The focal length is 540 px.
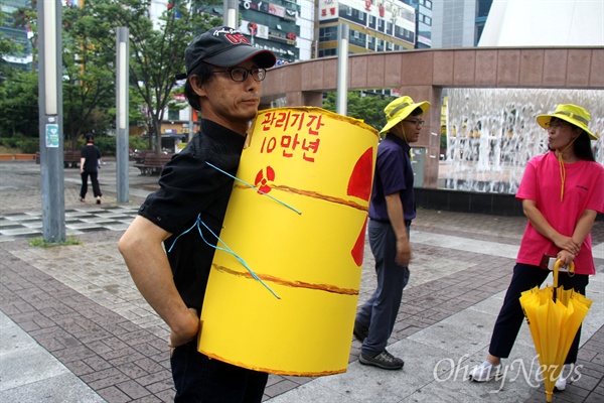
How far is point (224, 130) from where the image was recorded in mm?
1667

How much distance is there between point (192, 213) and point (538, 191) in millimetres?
2618

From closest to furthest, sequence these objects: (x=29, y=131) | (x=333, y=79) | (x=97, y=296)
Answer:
(x=97, y=296) < (x=333, y=79) < (x=29, y=131)

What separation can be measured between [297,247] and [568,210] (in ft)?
8.09

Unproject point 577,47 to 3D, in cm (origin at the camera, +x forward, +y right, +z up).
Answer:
(1166, 594, 331)

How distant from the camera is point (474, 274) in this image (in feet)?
22.2

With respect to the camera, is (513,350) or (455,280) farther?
(455,280)

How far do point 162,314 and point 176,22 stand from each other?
795 inches

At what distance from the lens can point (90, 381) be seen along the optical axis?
345 cm

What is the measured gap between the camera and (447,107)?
584 inches

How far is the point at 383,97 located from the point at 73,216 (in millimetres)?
47381

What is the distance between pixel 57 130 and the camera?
7.87m

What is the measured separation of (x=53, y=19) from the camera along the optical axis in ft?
25.1

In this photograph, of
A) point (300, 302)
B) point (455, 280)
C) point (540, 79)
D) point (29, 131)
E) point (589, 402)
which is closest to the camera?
point (300, 302)

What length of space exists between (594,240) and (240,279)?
9691 millimetres

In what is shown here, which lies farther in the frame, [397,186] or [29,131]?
[29,131]

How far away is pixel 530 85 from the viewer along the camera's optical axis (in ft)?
39.8

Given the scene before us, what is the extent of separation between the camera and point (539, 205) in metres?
3.41

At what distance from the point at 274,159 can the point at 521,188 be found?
8.02 feet

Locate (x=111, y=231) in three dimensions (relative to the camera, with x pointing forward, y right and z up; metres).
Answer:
(9.21, -3.25, -0.51)

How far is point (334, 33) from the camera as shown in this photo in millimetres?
71438

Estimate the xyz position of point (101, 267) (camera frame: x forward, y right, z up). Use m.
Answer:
(6.62, -2.46, -0.81)

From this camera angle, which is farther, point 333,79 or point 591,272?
point 333,79
